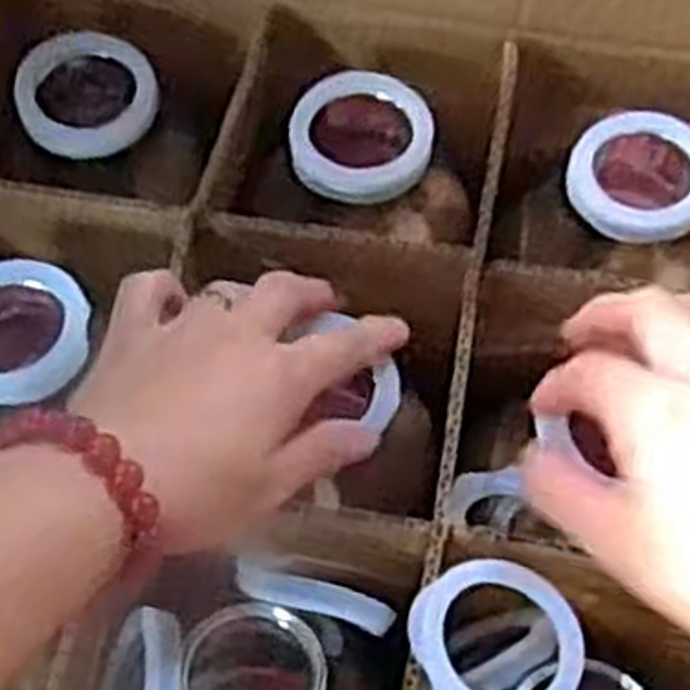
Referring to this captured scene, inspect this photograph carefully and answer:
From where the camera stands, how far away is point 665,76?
57.6cm

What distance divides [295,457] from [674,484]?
123 mm

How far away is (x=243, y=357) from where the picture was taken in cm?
43.4

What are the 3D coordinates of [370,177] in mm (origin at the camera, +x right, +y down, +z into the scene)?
(10, -65, 544)

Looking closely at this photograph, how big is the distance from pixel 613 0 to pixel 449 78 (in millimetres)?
72

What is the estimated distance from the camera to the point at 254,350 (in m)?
0.44

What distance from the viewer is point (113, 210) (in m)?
0.54

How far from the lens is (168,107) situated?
0.58 m

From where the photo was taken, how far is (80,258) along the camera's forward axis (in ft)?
1.78

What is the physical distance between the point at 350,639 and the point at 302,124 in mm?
206

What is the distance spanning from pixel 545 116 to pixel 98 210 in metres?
0.20

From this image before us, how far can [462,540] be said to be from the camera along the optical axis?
0.46 m

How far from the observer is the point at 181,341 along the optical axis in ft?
1.46

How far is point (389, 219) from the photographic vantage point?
22.33 inches

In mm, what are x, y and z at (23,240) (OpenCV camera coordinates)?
(-128, -41, 538)

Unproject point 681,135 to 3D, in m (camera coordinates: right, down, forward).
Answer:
(0.131, -0.080, 0.546)
